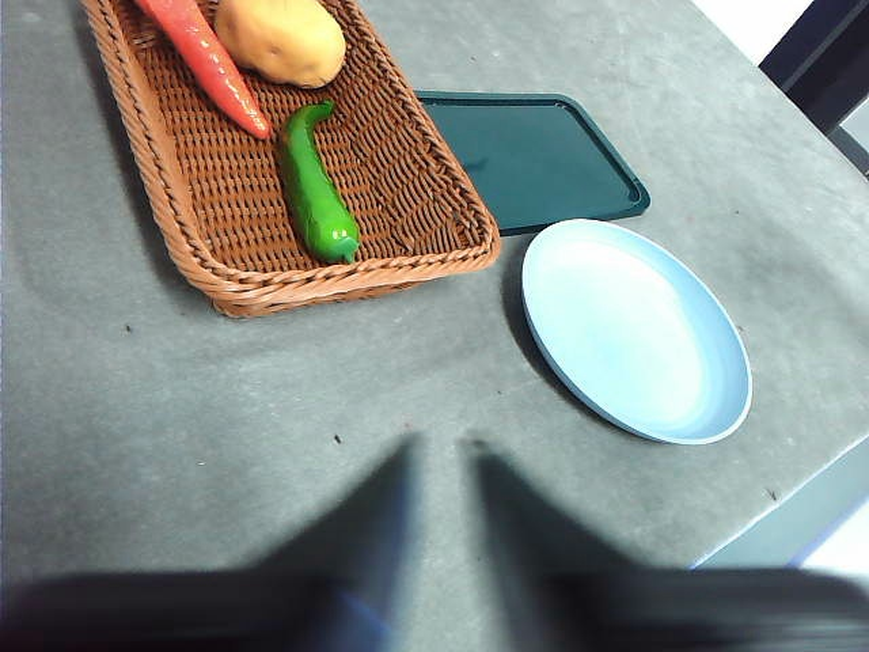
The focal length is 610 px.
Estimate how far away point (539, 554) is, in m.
0.081
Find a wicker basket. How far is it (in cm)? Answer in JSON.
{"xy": [448, 177], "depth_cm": 40.6}
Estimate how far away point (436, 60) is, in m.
0.591
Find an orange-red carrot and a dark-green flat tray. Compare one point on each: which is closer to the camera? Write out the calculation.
Orange-red carrot: at (207, 56), depth ≈ 38.5 cm
Dark-green flat tray: at (535, 156), depth ≈ 56.4 cm
Depths: 38.5 < 56.4
Answer: orange-red carrot
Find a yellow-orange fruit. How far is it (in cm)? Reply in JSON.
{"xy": [283, 40], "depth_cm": 41.7}
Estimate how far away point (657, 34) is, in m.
0.869
